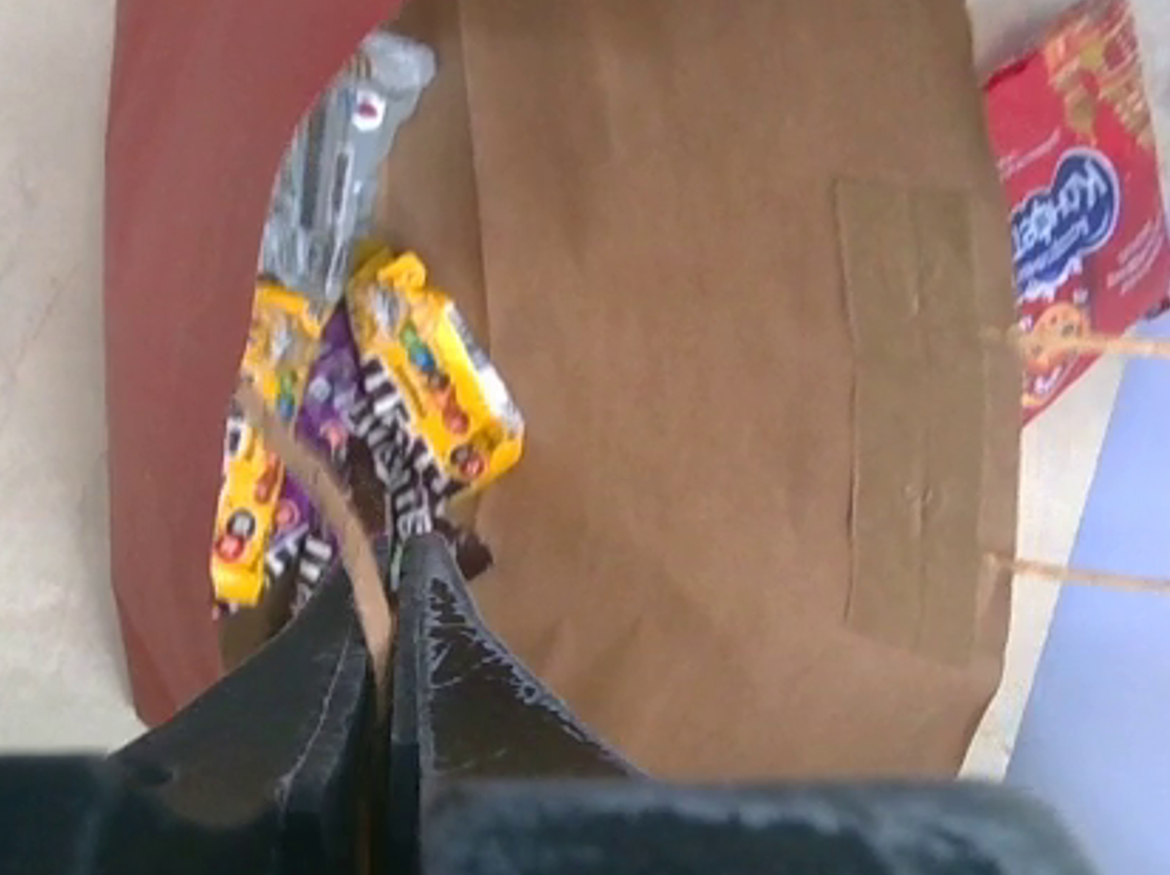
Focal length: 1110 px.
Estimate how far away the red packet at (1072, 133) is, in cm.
67.5
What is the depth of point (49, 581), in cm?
42.9
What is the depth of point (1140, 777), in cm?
79.3
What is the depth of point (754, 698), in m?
0.379
